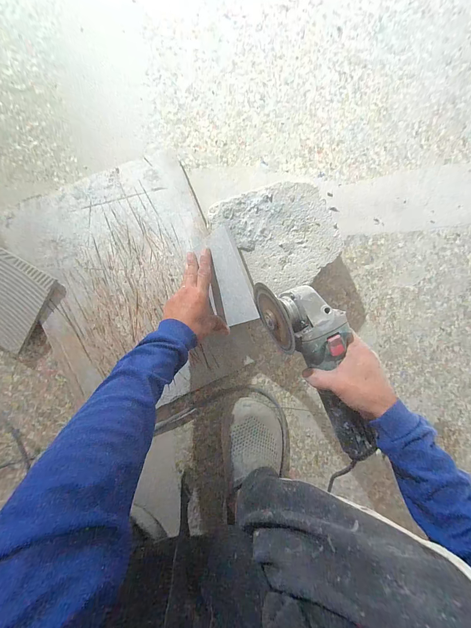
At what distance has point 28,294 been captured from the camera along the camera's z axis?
18.11 inches

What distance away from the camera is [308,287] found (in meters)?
0.359

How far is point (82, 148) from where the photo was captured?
19.40 inches

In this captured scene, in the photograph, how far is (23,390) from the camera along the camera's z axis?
1.630 feet

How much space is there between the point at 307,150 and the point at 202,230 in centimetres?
26.9

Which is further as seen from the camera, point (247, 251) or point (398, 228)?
point (398, 228)

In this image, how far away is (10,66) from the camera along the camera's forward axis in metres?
0.475

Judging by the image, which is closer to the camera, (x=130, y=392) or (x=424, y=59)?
(x=130, y=392)

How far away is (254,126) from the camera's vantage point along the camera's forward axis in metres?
0.529

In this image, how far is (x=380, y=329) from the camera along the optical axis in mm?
568

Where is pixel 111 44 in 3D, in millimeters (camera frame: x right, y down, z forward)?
(-223, -484, 490)

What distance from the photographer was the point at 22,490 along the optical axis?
224 millimetres

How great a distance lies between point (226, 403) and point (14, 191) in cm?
53.8

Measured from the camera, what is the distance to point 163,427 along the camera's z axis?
1.700 feet

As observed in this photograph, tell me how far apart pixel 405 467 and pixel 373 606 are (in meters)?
0.184

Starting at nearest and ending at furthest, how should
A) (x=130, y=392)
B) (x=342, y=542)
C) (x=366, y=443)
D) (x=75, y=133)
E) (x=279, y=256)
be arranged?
(x=342, y=542) → (x=130, y=392) → (x=366, y=443) → (x=279, y=256) → (x=75, y=133)

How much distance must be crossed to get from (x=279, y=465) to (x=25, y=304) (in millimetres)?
537

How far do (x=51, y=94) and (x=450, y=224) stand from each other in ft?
2.662

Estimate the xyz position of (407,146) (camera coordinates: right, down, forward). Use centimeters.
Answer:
(35.8, -34.9, 56.7)

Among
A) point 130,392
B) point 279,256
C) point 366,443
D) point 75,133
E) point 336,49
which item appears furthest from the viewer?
point 336,49

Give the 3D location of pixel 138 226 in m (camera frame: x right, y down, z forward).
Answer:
(-0.173, -0.156, 0.489)

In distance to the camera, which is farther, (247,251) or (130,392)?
(247,251)

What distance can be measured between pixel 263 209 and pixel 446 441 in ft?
2.030
